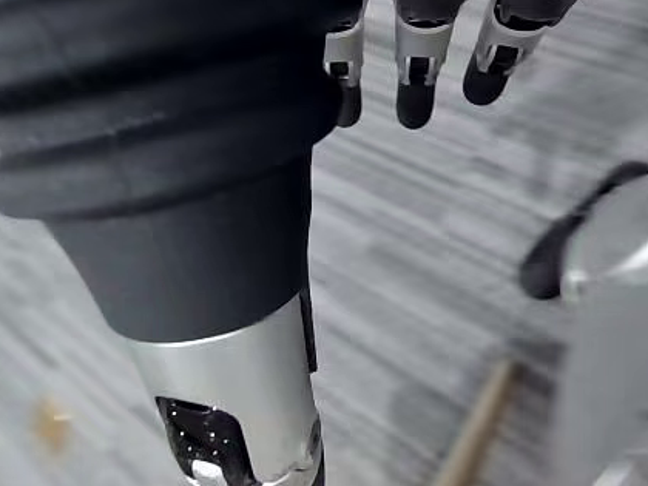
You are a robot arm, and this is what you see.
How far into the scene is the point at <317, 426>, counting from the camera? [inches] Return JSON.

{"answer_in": 3.4}

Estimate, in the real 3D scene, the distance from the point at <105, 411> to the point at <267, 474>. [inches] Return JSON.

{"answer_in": 38.2}

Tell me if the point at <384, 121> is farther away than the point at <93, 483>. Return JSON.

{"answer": false}

